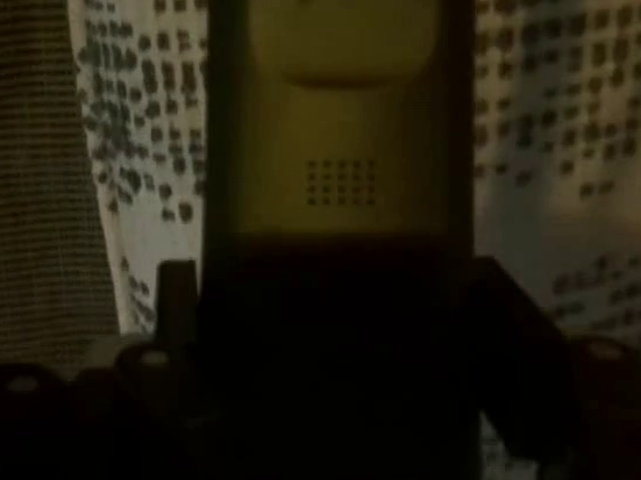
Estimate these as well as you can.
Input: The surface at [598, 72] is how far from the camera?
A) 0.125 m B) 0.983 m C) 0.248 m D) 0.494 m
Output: C) 0.248 m
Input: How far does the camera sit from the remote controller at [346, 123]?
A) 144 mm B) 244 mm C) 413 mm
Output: A) 144 mm
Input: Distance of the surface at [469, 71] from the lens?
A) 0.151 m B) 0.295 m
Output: A) 0.151 m
